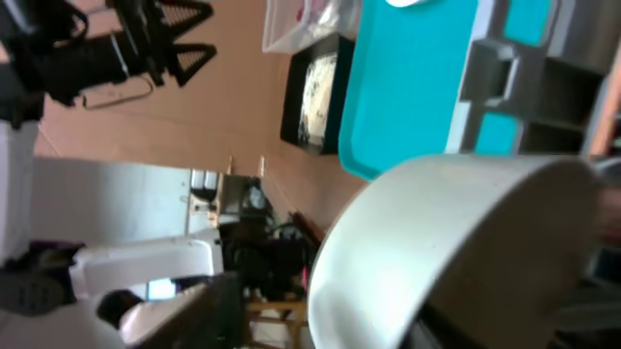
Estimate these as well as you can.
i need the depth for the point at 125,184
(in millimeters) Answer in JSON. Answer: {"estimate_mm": 3326}
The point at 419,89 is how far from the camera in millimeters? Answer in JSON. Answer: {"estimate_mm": 336}
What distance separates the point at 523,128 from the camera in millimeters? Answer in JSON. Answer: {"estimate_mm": 160}
